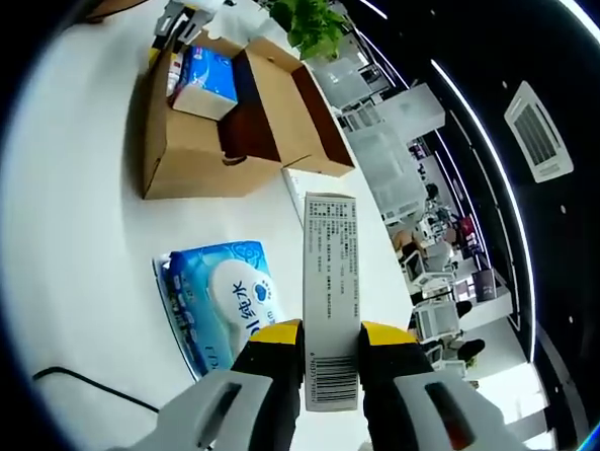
Please tell me the depth of the slim printed carton at (x=330, y=296) as seen from the camera. I need it in centimeters. Roughly is fine. Reply in plain English.
Answer: About 9 cm.
Say the depth of the blue wipes pack at (x=222, y=314). I need it in centimeters. Roughly is fine. Reply in plain English.
Answer: Maybe 16 cm.
Which is the far one, pixel (x=251, y=281) or pixel (x=468, y=95)? Reply in plain English.
Answer: It's pixel (x=468, y=95).
